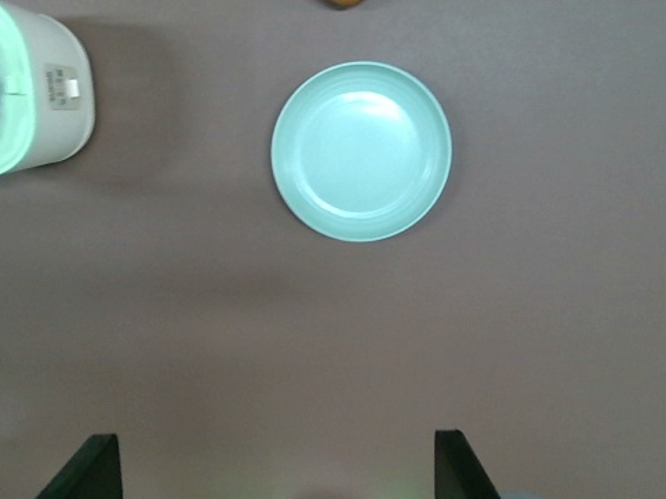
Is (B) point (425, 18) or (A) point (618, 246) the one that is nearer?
(B) point (425, 18)

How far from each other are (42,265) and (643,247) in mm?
734

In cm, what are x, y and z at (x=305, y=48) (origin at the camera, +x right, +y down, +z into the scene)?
(-3.1, -22.3, 58.6)

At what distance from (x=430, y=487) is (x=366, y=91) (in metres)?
0.53

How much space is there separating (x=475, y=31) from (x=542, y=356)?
0.40m

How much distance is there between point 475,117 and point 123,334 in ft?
1.67

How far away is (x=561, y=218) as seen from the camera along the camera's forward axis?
0.63 meters

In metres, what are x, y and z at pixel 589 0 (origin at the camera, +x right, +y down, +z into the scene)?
(0.273, -0.266, 0.567)

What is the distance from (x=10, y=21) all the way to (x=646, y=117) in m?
0.64

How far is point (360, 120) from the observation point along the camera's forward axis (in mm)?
596

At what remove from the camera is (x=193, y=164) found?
0.62m

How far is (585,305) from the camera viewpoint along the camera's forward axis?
2.146 feet

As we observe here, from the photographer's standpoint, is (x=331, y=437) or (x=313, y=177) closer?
(x=313, y=177)

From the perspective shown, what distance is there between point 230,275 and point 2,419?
1.289 ft

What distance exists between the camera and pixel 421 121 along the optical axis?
0.59m

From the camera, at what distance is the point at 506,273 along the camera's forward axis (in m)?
0.65

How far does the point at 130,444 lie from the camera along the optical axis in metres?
0.72

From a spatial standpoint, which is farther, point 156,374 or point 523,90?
point 156,374

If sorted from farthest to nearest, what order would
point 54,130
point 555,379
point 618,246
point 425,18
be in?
point 555,379 > point 618,246 > point 425,18 > point 54,130

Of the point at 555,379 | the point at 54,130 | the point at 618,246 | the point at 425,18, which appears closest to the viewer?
the point at 54,130

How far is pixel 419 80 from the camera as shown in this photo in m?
0.59

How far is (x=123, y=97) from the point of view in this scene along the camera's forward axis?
23.73 inches

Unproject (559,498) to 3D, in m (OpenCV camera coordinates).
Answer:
(0.305, 0.336, 0.725)
